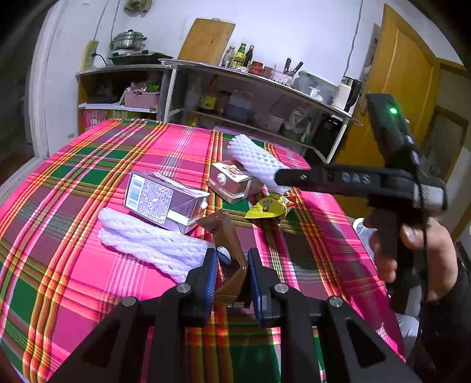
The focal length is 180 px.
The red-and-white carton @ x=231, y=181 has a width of 5 cm.
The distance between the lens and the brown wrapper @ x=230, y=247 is 12 cm.
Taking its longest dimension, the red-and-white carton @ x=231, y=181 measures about 7 cm.
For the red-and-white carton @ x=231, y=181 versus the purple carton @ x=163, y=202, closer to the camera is the purple carton.
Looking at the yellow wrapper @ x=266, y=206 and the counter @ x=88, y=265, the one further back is the yellow wrapper.
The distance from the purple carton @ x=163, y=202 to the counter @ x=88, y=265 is 9 cm.
